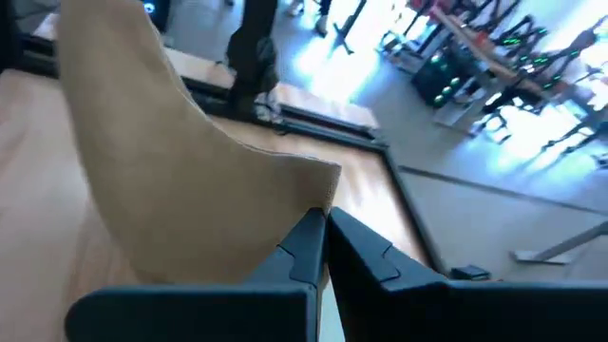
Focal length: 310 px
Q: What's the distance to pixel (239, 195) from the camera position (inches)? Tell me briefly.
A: Seen from the camera, pixel (239, 195) lies at a depth of 5.4 in.
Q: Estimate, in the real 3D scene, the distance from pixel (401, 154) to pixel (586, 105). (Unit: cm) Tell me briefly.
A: As the crow flies, pixel (401, 154) to pixel (586, 105) is 312.7 cm.
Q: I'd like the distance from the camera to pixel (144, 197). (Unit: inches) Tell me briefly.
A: In this image, the depth of pixel (144, 197) is roughly 5.9 in.
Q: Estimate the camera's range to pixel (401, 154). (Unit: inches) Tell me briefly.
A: The distance between the lens and pixel (401, 154) is 98.4 in.
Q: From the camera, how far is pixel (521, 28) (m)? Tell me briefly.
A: Pixel (521, 28) sits 3.134 m from the camera.
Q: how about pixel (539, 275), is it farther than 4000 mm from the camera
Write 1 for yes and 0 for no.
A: 0
